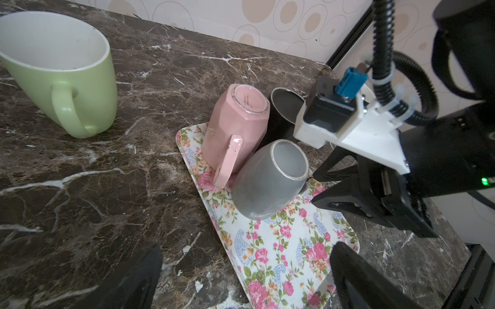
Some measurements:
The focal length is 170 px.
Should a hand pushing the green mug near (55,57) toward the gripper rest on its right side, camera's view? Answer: no
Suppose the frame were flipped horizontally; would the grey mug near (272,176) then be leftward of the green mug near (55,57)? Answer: yes
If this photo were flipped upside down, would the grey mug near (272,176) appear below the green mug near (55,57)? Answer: no
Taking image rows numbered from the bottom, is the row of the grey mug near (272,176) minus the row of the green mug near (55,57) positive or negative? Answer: negative
